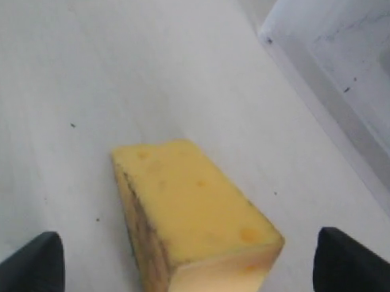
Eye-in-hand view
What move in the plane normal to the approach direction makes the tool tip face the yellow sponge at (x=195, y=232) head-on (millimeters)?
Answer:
1mm to the right, 12mm up
